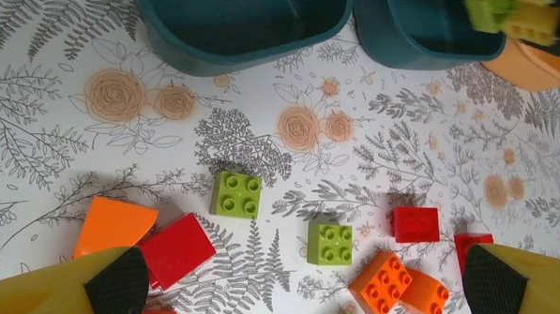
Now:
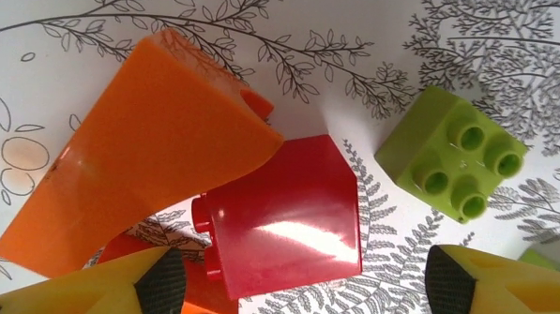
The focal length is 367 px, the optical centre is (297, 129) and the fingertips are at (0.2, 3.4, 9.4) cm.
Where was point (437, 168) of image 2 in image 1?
[227, 198]
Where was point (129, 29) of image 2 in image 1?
[78, 206]
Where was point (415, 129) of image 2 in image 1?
[215, 191]
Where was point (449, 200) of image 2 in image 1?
[241, 210]
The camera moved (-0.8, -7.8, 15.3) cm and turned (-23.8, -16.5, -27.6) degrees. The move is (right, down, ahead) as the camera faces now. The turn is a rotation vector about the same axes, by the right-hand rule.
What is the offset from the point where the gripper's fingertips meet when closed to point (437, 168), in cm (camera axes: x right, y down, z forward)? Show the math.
In image 1: (227, 198)
Lens distortion: small
With the camera's turn undone = (227, 198) rotated by (23.8, 16.5, 27.6) degrees = (344, 33)
Parallax in y = 33 − 168 = -135 px
Pixels from centre = 33 − 129 = -96 px
Depth = (focal length × move down − pixels from centre × move ahead) ÷ parallax = (367 × (-7.8) − (-96) × 15.3) ÷ (-135) = (-2862.6 − (-1468.8)) ÷ (-135) = -1393.8 ÷ (-135) = 10.3 cm
Right of the camera = (x − centre x) × depth ÷ focal length = (437 − 297) × 10.3 ÷ 367 = 3.9 cm
Down from the camera = (y − centre y) × depth ÷ focal length = (168 − 129) × 10.3 ÷ 367 = 1.1 cm
From the fingertips = (right, down, depth) − fingertips = (3.9, 1.1, 10.3) − (0.2, 3.4, 9.4) = (3.7, -2.3, 0.9) cm
Between the fingers? no
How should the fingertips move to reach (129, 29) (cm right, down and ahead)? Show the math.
In image 1: (78, 206)
Lens distortion: small
With the camera's turn undone = (78, 206) rotated by (23.8, 16.5, 27.6) degrees = (220, -24)
Parallax in x = 220 − 129 = 91 px
Pixels from centre = 220 − 297 = -77 px
Depth = (focal length × move right − pixels from centre × move ahead) ÷ parallax = (367 × (-0.8) − (-77) × 15.3) ÷ 91 = (-293.6 − (-1178.1)) ÷ 91 = 884.5 ÷ 91 = 9.7 cm
Right of the camera = (x − centre x) × depth ÷ focal length = (129 − 297) × 9.7 ÷ 367 = -4.4 cm
Down from the camera = (y − centre y) × depth ÷ focal length = (29 − 129) × 9.7 ÷ 367 = -2.6 cm
From the fingertips = (right, down, depth) − fingertips = (-4.4, -2.6, 9.7) − (0.2, 3.4, 9.4) = (-4.6, -6.0, 0.3) cm
Between the fingers? no
